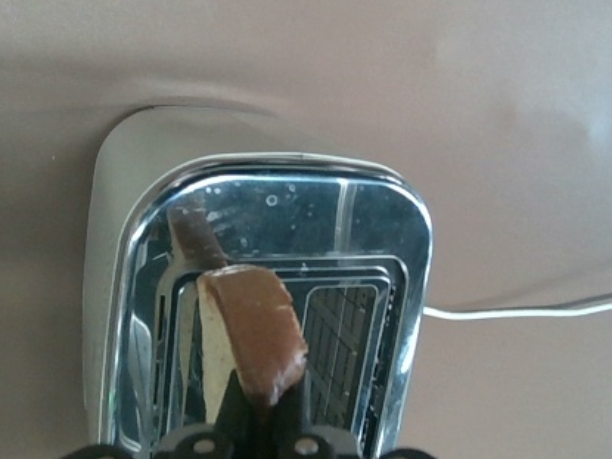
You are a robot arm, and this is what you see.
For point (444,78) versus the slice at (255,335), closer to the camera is the slice at (255,335).
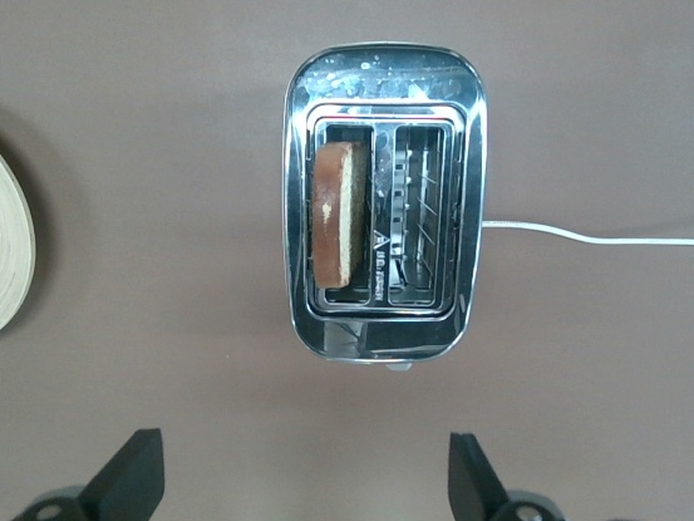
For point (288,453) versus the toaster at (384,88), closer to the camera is the toaster at (384,88).
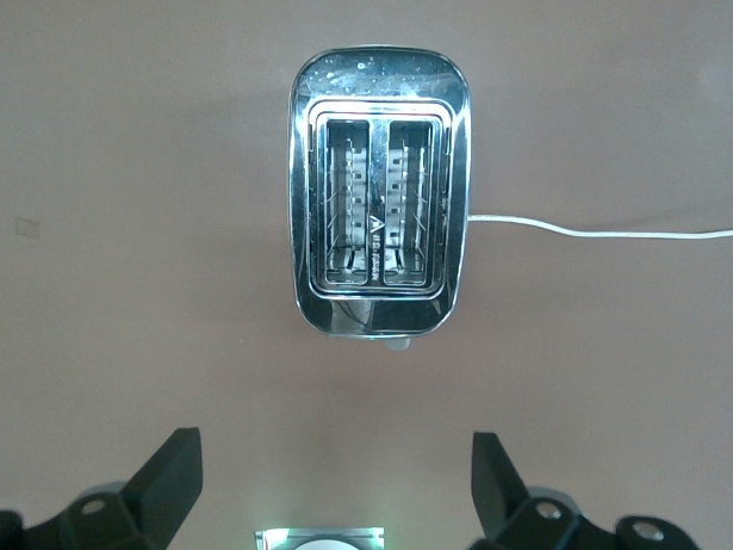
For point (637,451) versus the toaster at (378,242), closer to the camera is the toaster at (378,242).
